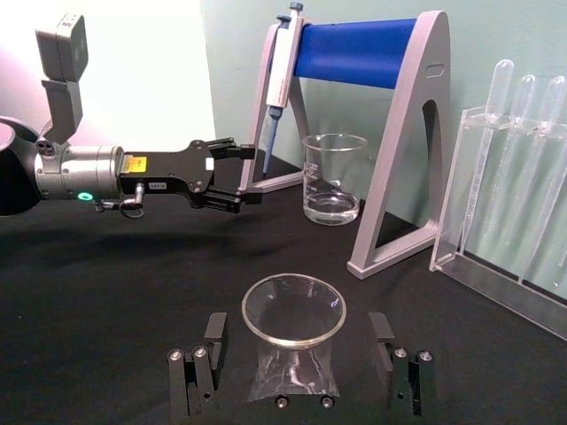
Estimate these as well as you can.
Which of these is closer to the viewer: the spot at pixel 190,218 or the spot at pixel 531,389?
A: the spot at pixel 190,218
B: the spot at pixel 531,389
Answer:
B
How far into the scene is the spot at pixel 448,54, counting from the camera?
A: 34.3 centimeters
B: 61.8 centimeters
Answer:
A
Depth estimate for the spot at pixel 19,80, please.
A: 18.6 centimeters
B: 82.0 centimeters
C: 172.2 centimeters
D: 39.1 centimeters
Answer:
B
